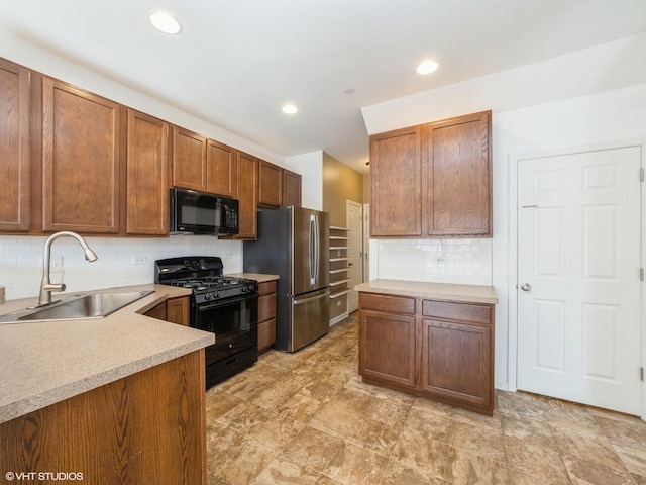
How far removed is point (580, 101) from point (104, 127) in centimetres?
377

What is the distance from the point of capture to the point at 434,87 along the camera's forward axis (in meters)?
2.46

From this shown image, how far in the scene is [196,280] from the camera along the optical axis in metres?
2.93

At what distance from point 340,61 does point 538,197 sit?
78.9 inches

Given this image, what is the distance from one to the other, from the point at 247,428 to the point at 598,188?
322 cm

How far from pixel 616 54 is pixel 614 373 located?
2.35 metres

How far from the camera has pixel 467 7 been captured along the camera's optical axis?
1610 millimetres

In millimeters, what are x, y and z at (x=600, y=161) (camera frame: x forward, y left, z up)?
(2156, -2178, 639)

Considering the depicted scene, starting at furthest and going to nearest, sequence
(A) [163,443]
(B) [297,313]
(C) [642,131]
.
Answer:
(B) [297,313] → (C) [642,131] → (A) [163,443]

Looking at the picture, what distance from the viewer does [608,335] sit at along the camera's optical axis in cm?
215

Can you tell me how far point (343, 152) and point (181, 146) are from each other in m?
2.34

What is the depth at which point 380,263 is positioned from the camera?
3.04 metres

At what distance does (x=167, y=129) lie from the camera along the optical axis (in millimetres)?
2488

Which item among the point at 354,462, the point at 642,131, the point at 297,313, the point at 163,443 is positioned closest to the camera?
the point at 163,443

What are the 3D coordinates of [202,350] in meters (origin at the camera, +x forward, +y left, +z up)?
(1.11, 0.49, -0.43)

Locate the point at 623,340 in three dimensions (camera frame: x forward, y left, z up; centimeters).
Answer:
(210, -230, -75)

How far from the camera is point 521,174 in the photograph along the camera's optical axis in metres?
2.42

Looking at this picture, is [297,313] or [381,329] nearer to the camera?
[381,329]

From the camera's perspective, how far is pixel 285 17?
1.69 m

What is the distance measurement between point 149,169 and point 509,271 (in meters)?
3.29

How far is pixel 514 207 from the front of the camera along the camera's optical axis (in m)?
2.44

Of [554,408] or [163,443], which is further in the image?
[554,408]

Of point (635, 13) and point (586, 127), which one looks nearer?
point (635, 13)
